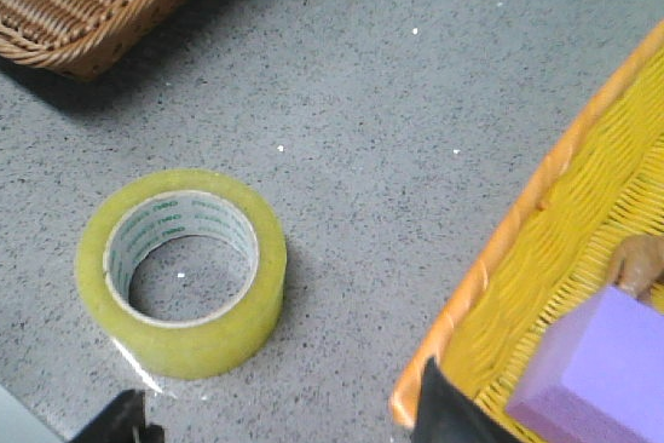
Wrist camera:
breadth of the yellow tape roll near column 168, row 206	11.7 cm
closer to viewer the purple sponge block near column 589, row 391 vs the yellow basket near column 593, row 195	the purple sponge block
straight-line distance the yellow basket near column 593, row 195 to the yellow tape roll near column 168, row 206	24.8 cm
